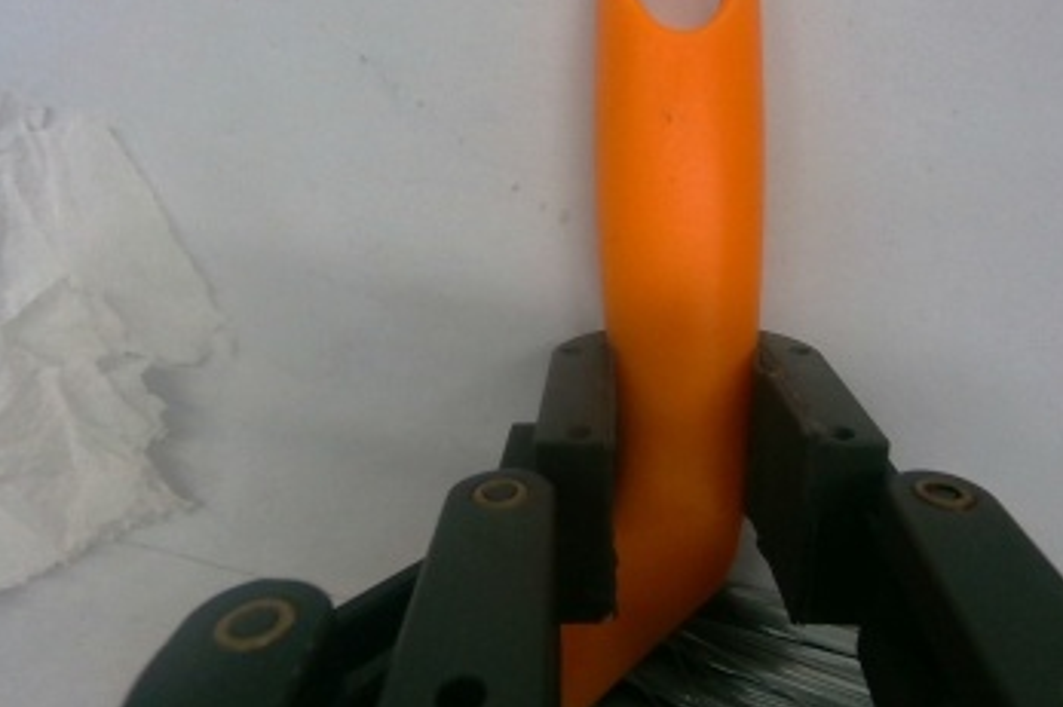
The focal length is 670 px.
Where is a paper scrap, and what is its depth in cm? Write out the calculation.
Pixel: (65, 399)
Edge pixels: (96, 120), (96, 543)
Apparent size = 543 - 120 = 423 px
Actual size ≈ 6.8 cm
Depth = focal length · actual size / apparent size = 670 · 6.8 / 423 = 10.8 cm
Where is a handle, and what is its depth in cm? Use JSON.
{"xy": [678, 182], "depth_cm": 8.2}
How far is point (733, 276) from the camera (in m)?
0.085
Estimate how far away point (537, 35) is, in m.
0.106
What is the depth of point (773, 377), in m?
0.083
